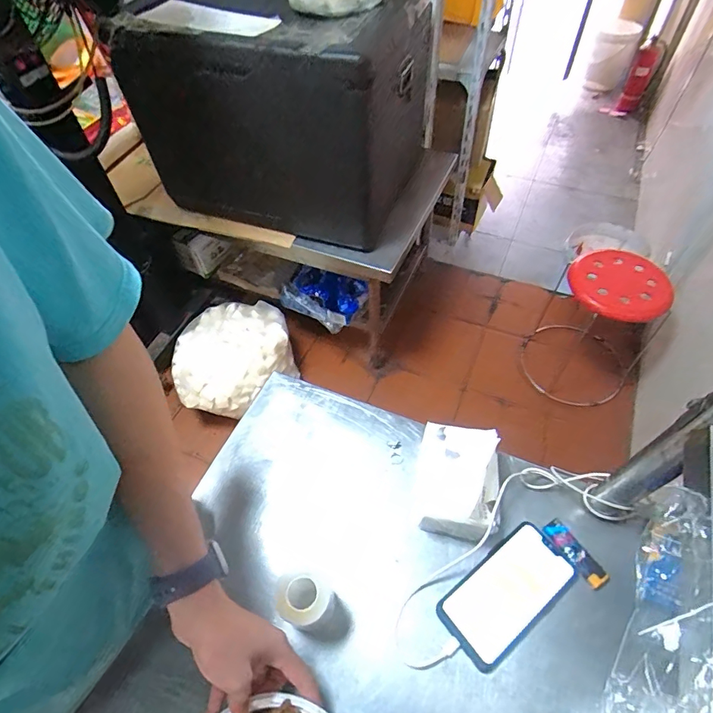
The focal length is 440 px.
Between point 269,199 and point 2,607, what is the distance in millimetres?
1123

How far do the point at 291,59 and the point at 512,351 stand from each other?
1.29m

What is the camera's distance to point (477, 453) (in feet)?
1.76

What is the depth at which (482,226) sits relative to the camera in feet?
8.83

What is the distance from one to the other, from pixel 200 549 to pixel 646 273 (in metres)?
1.49

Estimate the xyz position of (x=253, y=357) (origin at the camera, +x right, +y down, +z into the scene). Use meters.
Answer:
(-0.333, 0.005, 1.439)

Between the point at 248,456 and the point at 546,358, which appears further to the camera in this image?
the point at 546,358

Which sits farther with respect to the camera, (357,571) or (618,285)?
(618,285)

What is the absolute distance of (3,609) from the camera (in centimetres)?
25.8

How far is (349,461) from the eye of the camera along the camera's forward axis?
2.011 feet

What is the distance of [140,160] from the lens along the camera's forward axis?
1463 mm

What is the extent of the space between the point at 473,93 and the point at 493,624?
1.62 m

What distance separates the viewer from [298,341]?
6.002 feet

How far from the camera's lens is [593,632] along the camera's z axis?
1.603 feet

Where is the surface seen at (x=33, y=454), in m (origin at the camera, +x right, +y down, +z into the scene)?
(-0.178, 0.054, 0.244)

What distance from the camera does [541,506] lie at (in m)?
0.57

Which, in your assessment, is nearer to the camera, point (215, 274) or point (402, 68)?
point (402, 68)

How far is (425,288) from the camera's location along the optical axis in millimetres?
1952

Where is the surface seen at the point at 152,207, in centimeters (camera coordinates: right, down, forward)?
(-63.2, -46.3, 137.7)

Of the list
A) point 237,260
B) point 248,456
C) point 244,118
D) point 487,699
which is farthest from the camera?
point 237,260

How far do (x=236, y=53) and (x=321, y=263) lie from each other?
539 millimetres

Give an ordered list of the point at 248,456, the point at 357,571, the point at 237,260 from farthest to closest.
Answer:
the point at 237,260 > the point at 248,456 > the point at 357,571

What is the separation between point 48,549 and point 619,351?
1936 millimetres
